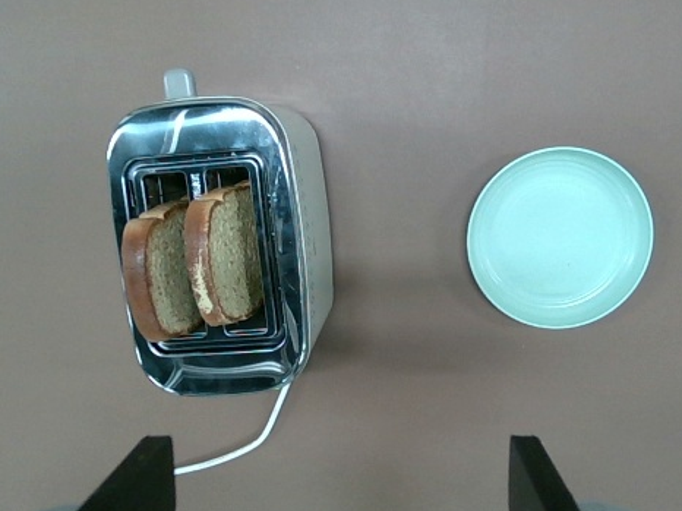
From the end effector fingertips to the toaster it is 309 mm.
